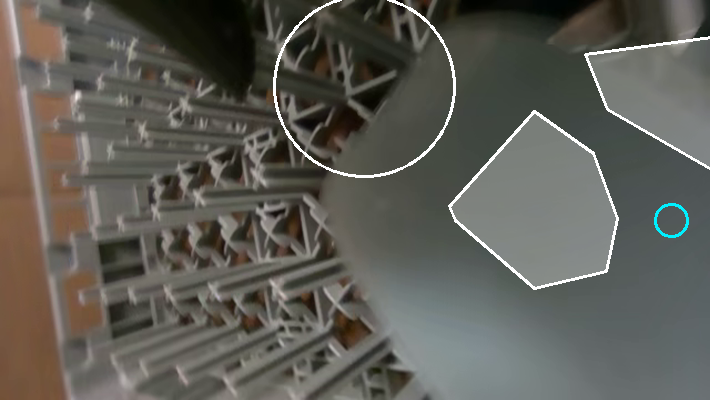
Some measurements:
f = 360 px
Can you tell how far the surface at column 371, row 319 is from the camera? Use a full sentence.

The surface at column 371, row 319 sits 23.3 cm from the camera.

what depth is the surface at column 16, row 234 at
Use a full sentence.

The estimated depth of the surface at column 16, row 234 from the camera is 42.8 cm.

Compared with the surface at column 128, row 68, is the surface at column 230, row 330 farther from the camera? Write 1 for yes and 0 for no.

0

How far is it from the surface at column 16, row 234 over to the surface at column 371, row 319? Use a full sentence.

The 3D distance between the surface at column 16, row 234 and the surface at column 371, row 319 comes to 46.3 cm.

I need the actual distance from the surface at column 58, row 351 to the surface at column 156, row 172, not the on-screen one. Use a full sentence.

Going straight from the surface at column 58, row 351 to the surface at column 156, row 172 covers 28.0 cm.

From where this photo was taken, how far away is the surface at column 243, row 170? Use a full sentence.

The range from the camera to the surface at column 243, row 170 is 30.0 cm.

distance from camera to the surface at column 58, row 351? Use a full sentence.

Along the camera's viewing axis, the surface at column 58, row 351 is 43.7 cm out.

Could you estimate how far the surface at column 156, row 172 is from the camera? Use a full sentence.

The distance between the camera and the surface at column 156, row 172 comes out to 36.0 cm.

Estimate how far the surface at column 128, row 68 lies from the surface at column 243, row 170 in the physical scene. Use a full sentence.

The surface at column 243, row 170 and the surface at column 128, row 68 sit about 23.1 cm from each other.

